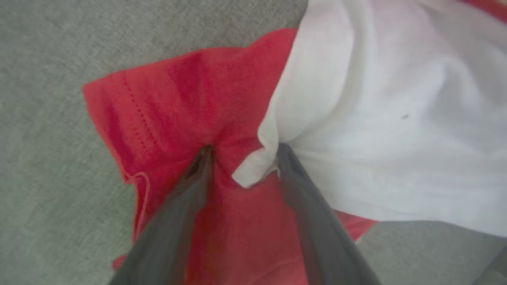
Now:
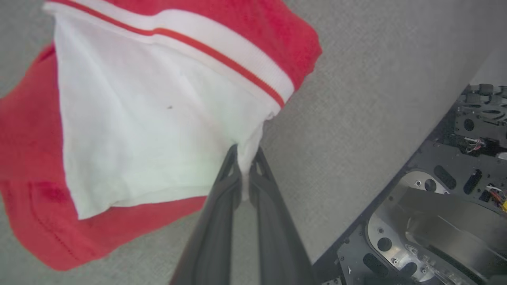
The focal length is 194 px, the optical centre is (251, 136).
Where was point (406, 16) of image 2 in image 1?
out of view
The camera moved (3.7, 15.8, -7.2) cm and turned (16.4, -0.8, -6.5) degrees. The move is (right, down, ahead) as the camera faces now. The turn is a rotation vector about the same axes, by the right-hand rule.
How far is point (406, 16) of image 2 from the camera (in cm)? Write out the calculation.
Same point in image 1: out of view, so can't triangulate
Depth by eye ≈ 15.6 cm
